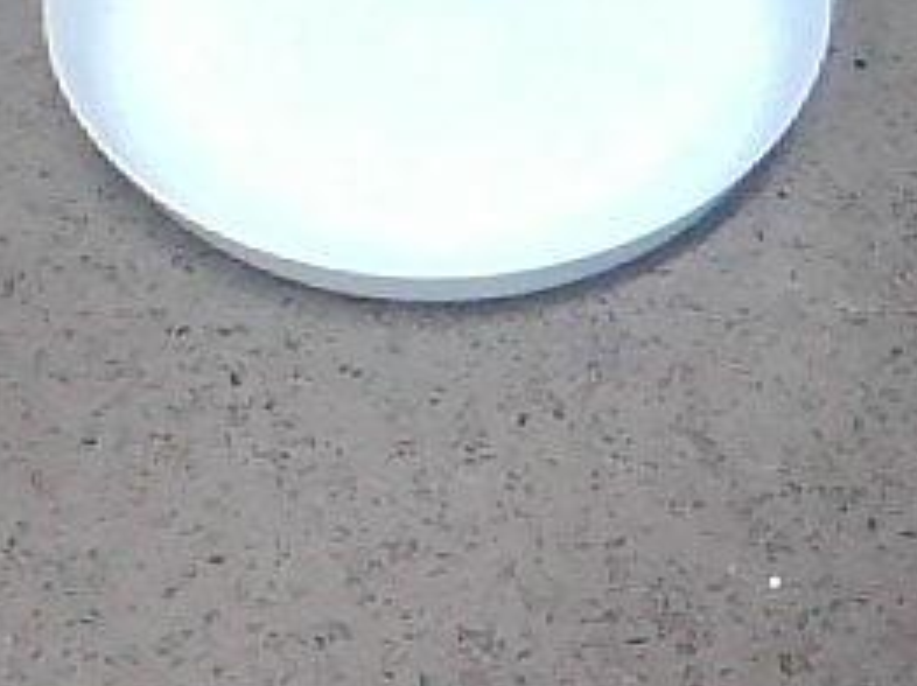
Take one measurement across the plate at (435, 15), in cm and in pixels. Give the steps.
Actual size ≈ 18.2 cm
Edges: (47, 15), (831, 15)
Apparent size = 831 - 47 = 784 px
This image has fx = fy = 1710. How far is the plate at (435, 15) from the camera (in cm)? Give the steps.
Distance = focal length * actual size / apparent size = 1710 * 18.2 / 784 = 39.7 cm
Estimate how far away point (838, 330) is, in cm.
37.1
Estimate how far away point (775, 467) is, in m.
0.352
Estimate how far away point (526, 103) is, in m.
0.403
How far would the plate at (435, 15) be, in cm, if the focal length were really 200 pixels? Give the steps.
Distance = focal length * actual size / apparent size = 200 * 18.2 / 784 = 4.6 cm
